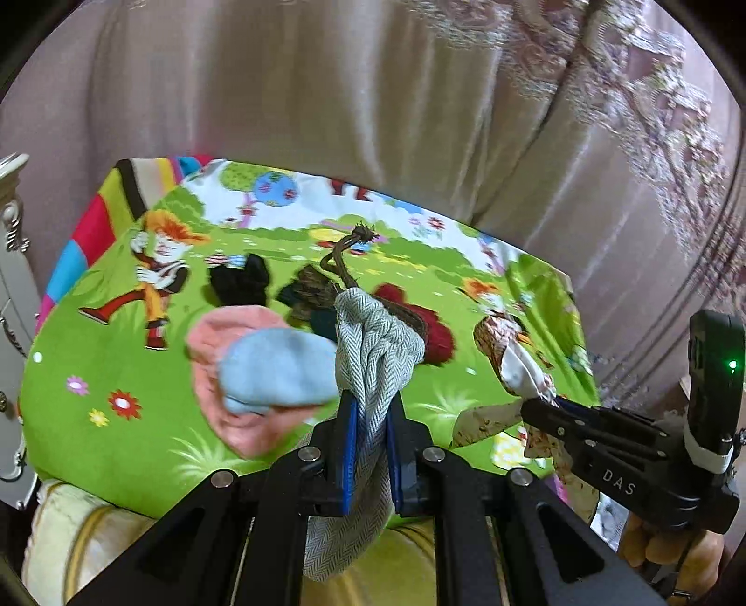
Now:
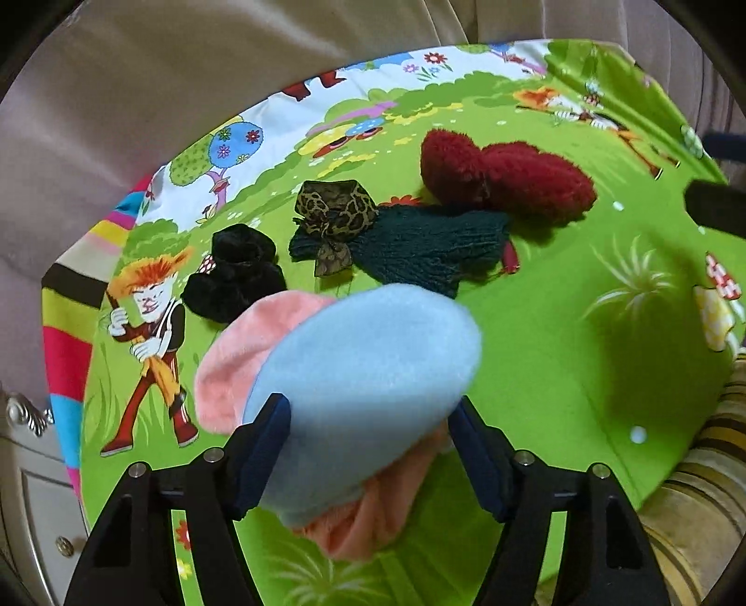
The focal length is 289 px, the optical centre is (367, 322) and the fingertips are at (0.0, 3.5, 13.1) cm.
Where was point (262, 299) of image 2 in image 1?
[261, 306]
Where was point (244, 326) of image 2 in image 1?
[249, 313]
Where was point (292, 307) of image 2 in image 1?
[274, 320]
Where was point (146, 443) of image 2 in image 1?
[119, 330]
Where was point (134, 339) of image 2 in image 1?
[142, 262]
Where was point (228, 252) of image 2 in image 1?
[253, 270]
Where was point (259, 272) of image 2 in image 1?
[259, 291]
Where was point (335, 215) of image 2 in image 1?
[314, 292]
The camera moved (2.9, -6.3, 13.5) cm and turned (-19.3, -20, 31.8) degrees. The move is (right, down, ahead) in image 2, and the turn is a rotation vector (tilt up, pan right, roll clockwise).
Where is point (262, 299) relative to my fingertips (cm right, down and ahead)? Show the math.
Match in image 1: (261, 306)
Lens distortion: small
Corrected for the turn = (261, 306) rotated by (19.3, 20, -31.8) degrees = (341, 243)
Disparity in x = 341 − 262 = 79 px
Pixels from centre = 341 − 367 = -26 px
Depth = (focal length × move right − pixels from centre × move ahead) ÷ disparity = (289 × 2.9 − (-26) × 13.5) ÷ 79 = (838.1 − (-351)) ÷ 79 = 1189.1 ÷ 79 = 15.1 cm
Right of the camera ≈ -5.8 cm
Down from the camera ≈ -1.3 cm
Offset = (right, down, depth) − fingertips = (-5.8, -1.3, 15.1) − (0.0, 3.5, 13.1) = (-5.8, -4.8, 2.0) cm
Between the fingers? no
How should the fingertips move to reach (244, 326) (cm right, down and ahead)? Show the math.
Match in image 1: (249, 313)
Lens distortion: small
Corrected for the turn = (249, 313) rotated by (19.3, 20, -31.8) degrees = (336, 256)
Disparity in x = 336 − 244 = 92 px
Pixels from centre = 336 − 367 = -31 px
Depth = (focal length × move right − pixels from centre × move ahead) ÷ disparity = (289 × 2.9 − (-31) × 13.5) ÷ 92 = (838.1 − (-418.5)) ÷ 92 = 1256.6 ÷ 92 = 13.7 cm
Right of the camera ≈ -6.3 cm
Down from the camera ≈ 0.2 cm
Offset = (right, down, depth) − fingertips = (-6.3, 0.2, 13.7) − (0.0, 3.5, 13.1) = (-6.3, -3.3, 0.6) cm
Between the fingers? no
